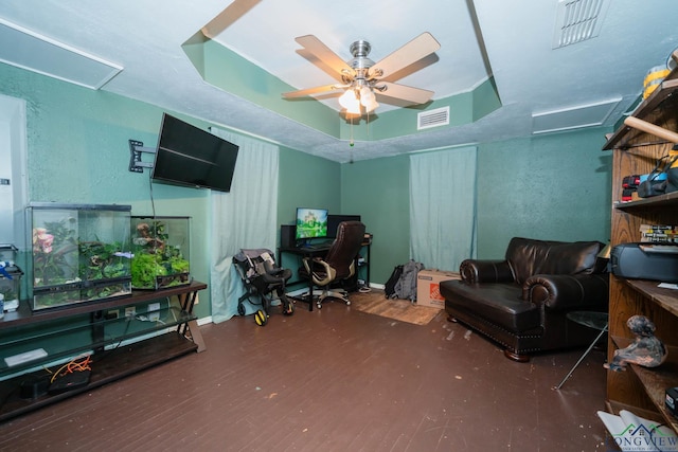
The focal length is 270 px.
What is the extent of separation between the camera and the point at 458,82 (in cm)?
275

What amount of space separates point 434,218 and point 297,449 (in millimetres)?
3319

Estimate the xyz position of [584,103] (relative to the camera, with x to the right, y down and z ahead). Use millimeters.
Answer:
(2196, -1100, 2373)

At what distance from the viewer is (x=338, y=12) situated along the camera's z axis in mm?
1838

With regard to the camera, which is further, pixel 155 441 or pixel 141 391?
pixel 141 391

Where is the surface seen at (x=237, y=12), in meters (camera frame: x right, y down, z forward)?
(-0.70, -1.49, 1.84)

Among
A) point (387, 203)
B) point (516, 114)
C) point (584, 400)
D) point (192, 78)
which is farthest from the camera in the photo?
point (387, 203)

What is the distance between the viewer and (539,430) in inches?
56.4

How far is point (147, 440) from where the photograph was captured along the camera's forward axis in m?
1.36

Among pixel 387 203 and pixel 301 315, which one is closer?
pixel 301 315

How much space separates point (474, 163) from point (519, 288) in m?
1.77

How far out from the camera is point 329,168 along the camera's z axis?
4641 millimetres

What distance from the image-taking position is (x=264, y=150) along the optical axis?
3416mm

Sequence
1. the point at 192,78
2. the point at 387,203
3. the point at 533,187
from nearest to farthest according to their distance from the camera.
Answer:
the point at 192,78
the point at 533,187
the point at 387,203

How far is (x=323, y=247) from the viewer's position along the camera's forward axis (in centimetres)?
363

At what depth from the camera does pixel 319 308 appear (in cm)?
338

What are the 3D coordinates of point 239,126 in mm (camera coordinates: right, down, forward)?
(-1131, -1137, 3027)

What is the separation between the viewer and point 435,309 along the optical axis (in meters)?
3.40

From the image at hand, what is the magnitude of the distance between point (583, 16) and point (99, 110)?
335cm

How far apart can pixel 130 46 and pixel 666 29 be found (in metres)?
3.09

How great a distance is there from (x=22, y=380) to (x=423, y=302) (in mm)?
3690

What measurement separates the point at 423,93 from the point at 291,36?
1146 mm

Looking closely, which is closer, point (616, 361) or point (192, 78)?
point (616, 361)
